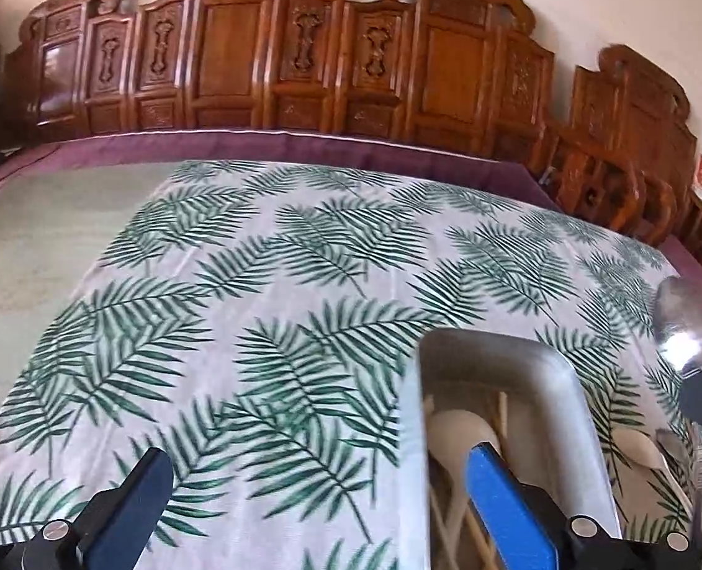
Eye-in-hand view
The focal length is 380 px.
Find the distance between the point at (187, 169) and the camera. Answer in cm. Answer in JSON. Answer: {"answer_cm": 53.1}
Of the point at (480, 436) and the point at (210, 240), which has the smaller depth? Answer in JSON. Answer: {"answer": "point at (480, 436)"}
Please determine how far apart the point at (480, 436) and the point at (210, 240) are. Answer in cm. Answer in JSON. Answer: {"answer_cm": 31.7}
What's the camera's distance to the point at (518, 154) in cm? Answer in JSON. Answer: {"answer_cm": 115.7}
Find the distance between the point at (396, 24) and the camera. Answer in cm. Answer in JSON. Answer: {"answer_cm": 99.6}
